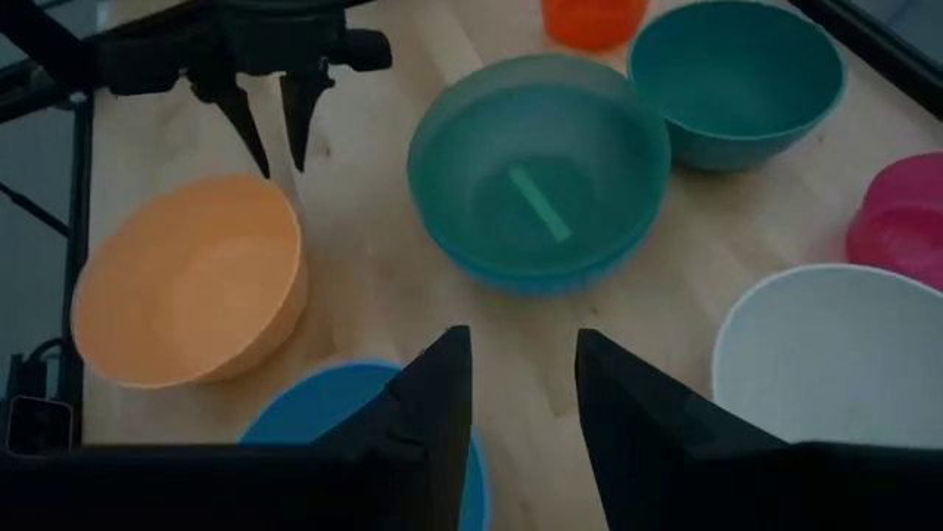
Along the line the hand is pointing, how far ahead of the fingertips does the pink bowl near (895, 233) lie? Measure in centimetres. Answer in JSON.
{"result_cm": 23.7}

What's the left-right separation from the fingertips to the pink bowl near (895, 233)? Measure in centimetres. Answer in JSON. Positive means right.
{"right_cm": 29.3}

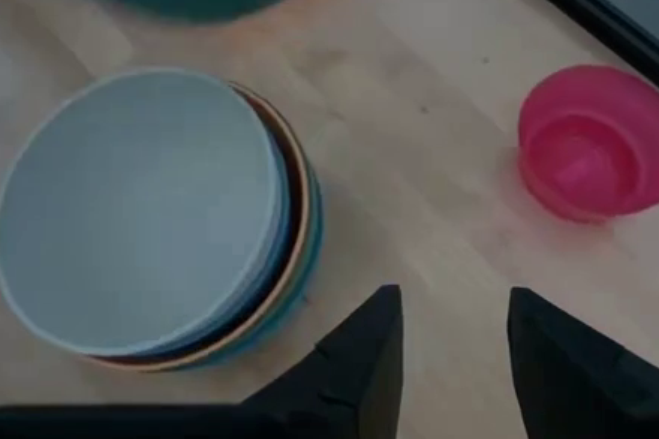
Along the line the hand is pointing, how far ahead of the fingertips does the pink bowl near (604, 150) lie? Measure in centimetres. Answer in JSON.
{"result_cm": 28.4}

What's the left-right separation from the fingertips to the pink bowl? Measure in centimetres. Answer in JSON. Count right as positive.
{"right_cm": 14.7}

